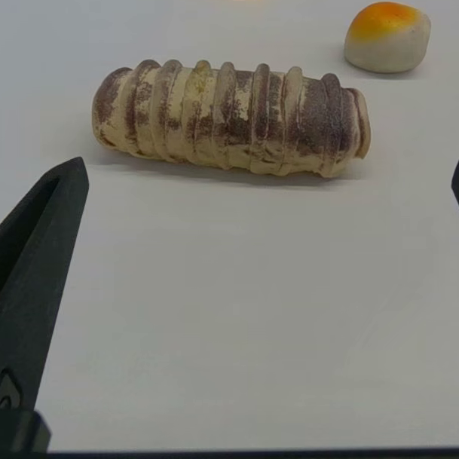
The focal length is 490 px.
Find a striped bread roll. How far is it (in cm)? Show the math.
Position in the image: (231, 117)
Endpoints: (92, 103), (370, 129)
Size in pixels = sqrt((370 - 92)**2 + (129 - 103)**2) = 279 px
Real size ~ 16.0 cm
Depth = focal length * real size / size in pixels = 490 * 16.0 / 279 = 28.1 cm
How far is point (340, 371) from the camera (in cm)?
20.5
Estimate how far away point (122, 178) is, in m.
0.296
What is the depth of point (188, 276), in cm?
24.1
